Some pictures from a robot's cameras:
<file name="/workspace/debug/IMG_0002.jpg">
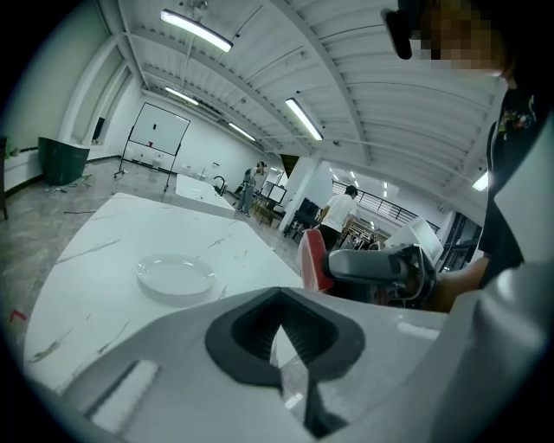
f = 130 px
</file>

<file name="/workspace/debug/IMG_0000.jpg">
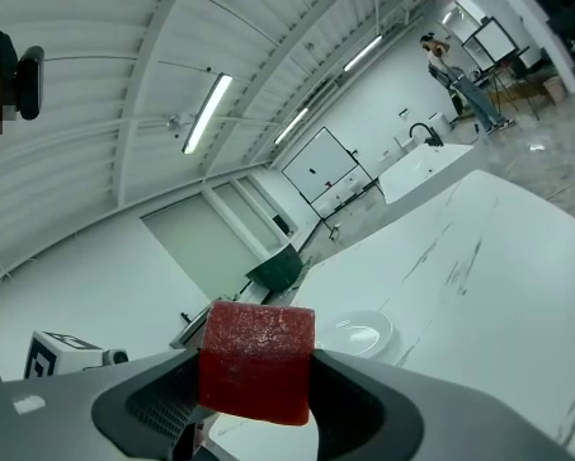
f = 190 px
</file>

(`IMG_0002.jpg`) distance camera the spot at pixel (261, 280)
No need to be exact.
~0.4 m

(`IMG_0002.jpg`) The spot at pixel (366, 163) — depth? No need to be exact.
~2.7 m

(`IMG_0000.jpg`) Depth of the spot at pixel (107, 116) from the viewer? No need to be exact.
~1.3 m

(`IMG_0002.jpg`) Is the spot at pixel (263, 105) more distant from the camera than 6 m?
no

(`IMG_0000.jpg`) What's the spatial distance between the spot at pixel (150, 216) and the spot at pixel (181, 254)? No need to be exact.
~0.9 m

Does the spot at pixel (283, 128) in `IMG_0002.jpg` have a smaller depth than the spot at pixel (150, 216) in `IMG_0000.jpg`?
no

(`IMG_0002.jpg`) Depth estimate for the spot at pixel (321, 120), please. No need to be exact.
~2.4 m

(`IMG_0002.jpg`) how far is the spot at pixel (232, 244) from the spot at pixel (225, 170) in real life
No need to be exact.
~5.3 m

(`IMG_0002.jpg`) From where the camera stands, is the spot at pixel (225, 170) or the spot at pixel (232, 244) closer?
the spot at pixel (232, 244)

